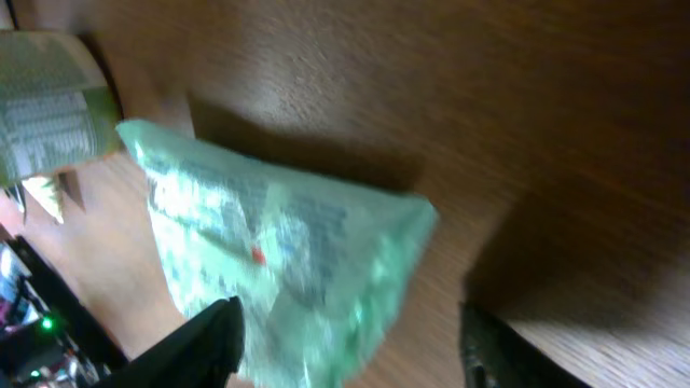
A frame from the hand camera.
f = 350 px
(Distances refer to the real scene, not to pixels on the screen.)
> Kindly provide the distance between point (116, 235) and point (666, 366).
around 0.305 metres
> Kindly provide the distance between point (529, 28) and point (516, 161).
around 0.026 metres
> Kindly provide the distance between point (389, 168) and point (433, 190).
around 0.013 metres
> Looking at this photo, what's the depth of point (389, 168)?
around 0.096 metres
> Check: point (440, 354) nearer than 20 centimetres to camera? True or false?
true
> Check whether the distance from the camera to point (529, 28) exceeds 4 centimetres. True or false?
true
